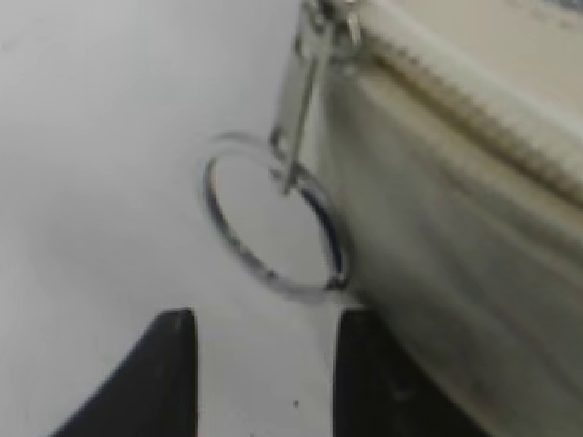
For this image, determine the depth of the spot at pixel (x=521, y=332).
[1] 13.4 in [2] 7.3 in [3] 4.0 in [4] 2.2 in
[3]
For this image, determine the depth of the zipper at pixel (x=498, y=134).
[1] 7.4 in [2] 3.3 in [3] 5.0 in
[2]
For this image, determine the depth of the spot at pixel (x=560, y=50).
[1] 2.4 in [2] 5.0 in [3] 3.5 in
[3]
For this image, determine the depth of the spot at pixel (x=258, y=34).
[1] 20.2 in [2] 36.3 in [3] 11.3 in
[3]
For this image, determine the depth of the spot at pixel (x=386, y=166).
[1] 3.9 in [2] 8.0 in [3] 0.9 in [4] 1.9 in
[1]
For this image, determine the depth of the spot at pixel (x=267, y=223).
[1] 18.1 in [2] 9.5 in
[2]
